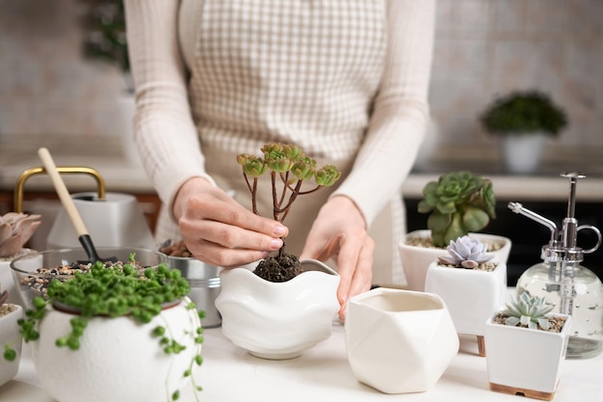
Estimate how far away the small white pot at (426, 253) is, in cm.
105.2
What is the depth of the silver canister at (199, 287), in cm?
98.4
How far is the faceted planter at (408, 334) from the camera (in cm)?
77.7
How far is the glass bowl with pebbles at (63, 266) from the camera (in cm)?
94.6
